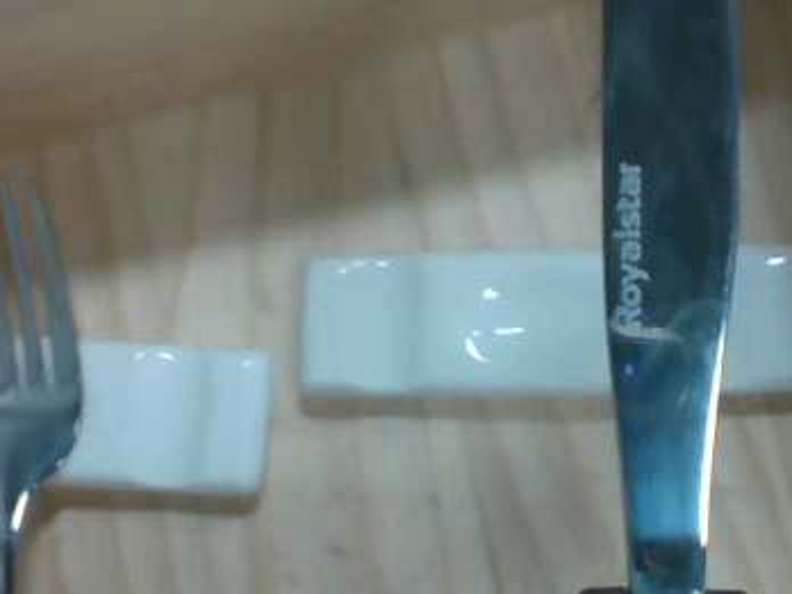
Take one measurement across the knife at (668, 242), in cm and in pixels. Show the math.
Real span ≈ 1.6 cm
Opposite edges: (603, 243), (735, 242)
Span in pixels = sqrt((735 - 603)^2 + (243 - 242)^2) = 132 px
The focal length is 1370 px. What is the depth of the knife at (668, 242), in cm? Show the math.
Depth = focal length * real span / span in pixels = 1370 * 1.6 / 132 = 16.6 cm
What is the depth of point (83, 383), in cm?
31.8
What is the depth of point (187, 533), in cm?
32.0
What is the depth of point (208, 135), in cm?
33.8
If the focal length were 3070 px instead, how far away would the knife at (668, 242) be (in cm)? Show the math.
Depth = focal length * real span / span in pixels = 3070 * 1.6 / 132 = 37.2 cm
